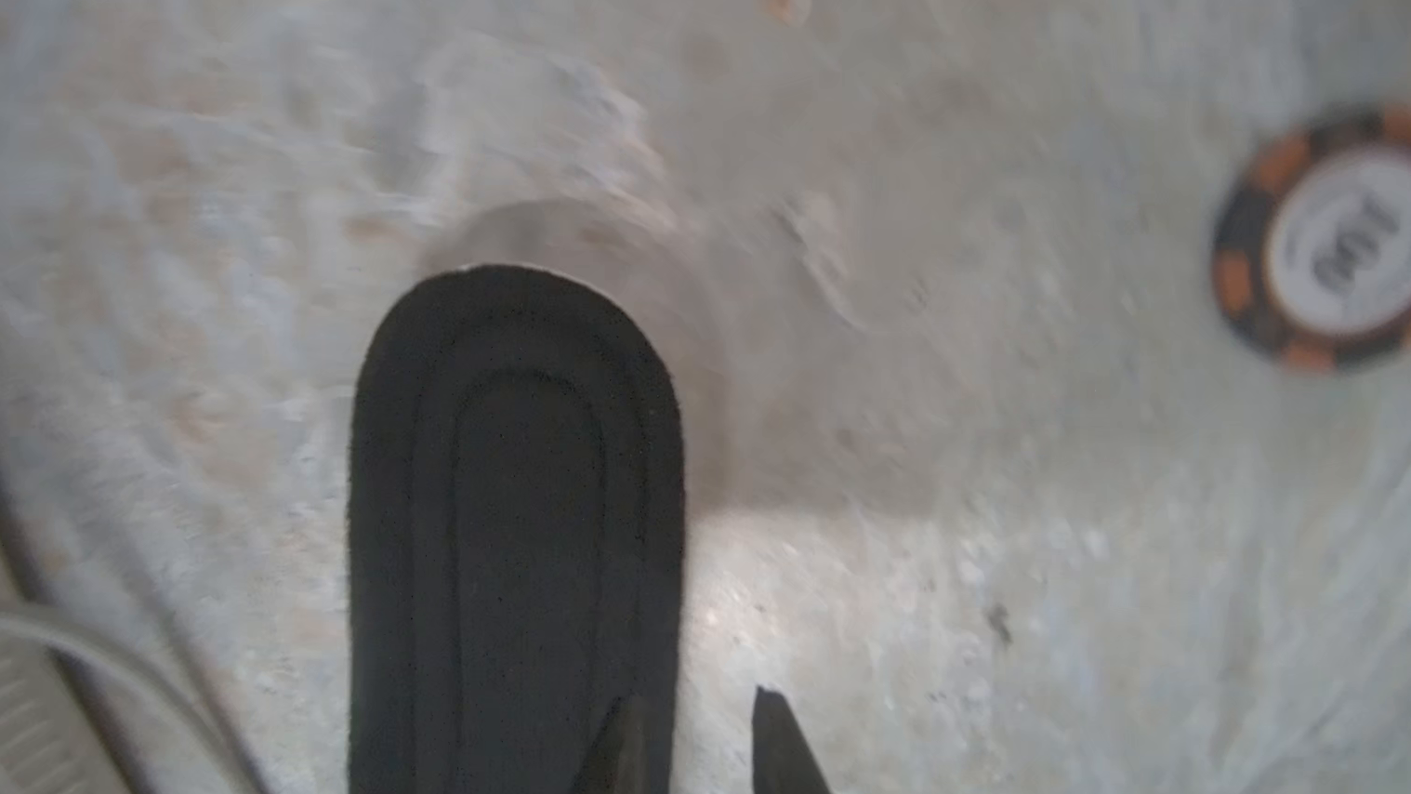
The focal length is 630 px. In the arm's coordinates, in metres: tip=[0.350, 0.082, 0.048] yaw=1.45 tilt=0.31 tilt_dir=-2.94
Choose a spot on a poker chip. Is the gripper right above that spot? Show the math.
Poker chip: at (1351, 238)
Where the gripper would land: (716, 595)
Gap right in the image ~ 0.108 m
Gap up in the image ~ 0.068 m
Image right, in the arm's axes = (cos(yaw), sin(yaw)) = (cos(1.45), sin(1.45)) = (0.121, 0.993)
Image up, in the arm's axes = (-sin(yaw), cos(yaw)) = (-0.993, 0.121)
Move = gap right * image right + gap up * image up = 0.108 * (0.121, 0.993) + 0.068 * (-0.993, 0.121) = (-0.054, 0.115) m
Target = tip + move = (0.350, 0.082) + (-0.054, 0.115) = (0.296, 0.197) m
Distance to move = sqrt((-0.054)**2 + 0.115**2) = 0.127 m
Lined up (within 0.02 m)? 0.127 >= 0.02, so no
